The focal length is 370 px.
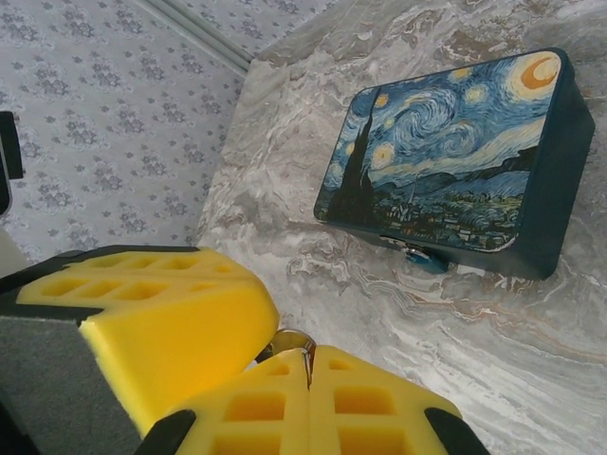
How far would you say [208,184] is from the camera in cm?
74.1

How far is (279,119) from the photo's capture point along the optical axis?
0.596m

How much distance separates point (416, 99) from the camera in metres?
0.281

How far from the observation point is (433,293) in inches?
11.87

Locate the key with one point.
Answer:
(290,341)

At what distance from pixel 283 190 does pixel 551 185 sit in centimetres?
35.3

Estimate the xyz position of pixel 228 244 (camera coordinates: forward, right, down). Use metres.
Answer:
(0.586, -0.122, 0.027)

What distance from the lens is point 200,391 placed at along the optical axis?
3.26 inches

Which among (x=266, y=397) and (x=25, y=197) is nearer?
(x=266, y=397)

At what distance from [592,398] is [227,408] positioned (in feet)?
0.774

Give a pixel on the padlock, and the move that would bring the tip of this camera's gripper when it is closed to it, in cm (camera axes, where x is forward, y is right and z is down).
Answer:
(423, 259), offset (19.1, 9.0, -1.1)

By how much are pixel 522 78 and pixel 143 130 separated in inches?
24.36

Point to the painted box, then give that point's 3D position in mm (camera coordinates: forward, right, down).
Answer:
[446,152], at (245, 93, -50)

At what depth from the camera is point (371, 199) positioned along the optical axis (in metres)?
0.283

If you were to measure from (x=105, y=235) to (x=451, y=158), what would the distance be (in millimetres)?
581

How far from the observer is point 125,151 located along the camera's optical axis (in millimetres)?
645

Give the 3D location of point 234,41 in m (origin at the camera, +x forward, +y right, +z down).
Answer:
(0.727, -0.140, -0.367)

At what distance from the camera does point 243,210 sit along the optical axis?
0.584 m

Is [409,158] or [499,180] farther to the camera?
[409,158]

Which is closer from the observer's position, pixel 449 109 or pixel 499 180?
pixel 499 180
